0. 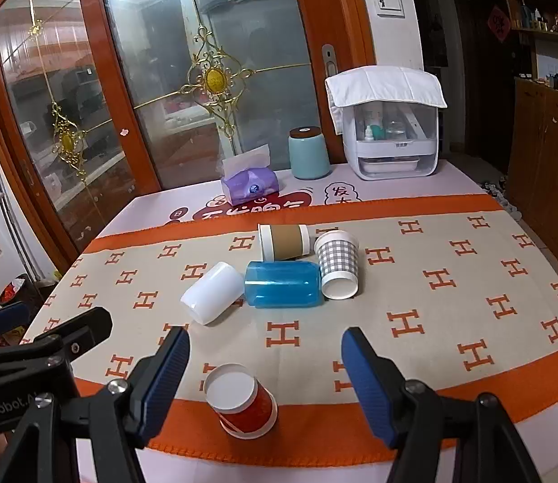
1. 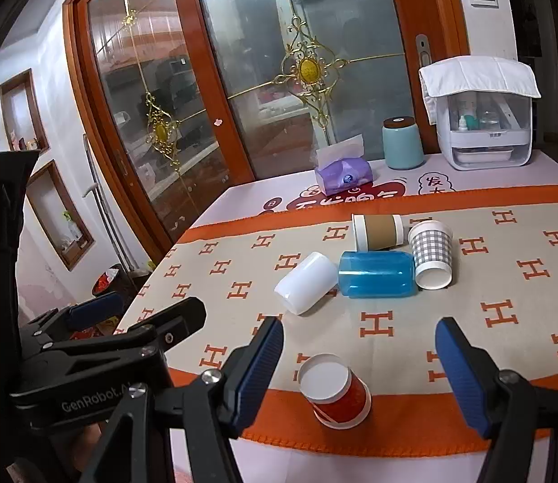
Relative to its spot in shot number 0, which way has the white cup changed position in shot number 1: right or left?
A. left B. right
B
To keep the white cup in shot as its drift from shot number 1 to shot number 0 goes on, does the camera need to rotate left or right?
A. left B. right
A
